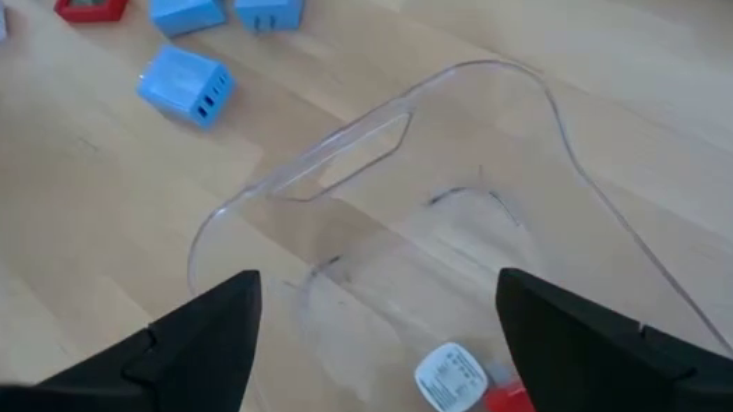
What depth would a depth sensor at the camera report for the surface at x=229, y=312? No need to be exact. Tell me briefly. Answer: Its depth is about 8 cm.
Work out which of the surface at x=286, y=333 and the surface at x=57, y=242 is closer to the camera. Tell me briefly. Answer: The closer one is the surface at x=286, y=333.
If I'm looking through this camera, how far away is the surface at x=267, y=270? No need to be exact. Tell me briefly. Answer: Estimated at 30 cm.
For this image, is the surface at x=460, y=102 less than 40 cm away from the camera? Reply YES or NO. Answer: YES.
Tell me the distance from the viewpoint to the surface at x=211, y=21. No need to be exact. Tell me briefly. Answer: The surface at x=211, y=21 sits about 37 cm away.
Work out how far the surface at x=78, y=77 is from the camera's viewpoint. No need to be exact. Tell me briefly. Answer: Looks like 39 cm.
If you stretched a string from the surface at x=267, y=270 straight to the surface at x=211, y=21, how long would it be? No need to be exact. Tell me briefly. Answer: I get 22 cm.
